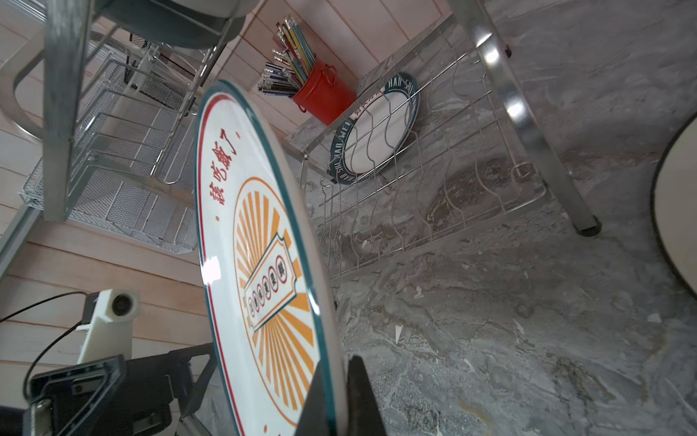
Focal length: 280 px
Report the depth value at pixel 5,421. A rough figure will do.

About 23 cm from the camera.

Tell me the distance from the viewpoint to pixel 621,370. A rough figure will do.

About 19 cm from the camera.

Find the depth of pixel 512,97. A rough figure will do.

It's roughly 16 cm from the lens.

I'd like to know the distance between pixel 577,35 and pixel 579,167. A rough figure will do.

Straight line: 15 cm.

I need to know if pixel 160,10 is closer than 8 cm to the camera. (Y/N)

N.

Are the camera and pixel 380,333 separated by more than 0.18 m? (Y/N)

Y.

